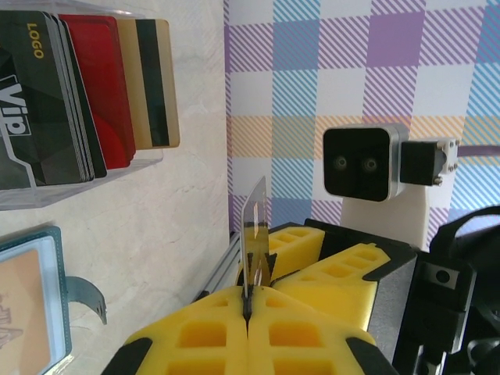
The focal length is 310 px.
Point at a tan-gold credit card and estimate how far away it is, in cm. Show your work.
Location: (144, 38)
Endpoints: (142, 19), (156, 147)
Span in the image = √((156 − 142)² + (147 − 19)²) = 129 px
Physical span ≈ 8.6 cm
Distance = focal length × physical span ÷ span in the image = 310 × 8.6 ÷ 129 = 20.7 cm
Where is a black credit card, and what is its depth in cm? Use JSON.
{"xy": [32, 101], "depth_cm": 15.5}
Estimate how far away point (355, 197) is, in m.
0.18
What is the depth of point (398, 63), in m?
0.55
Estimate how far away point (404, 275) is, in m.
0.13
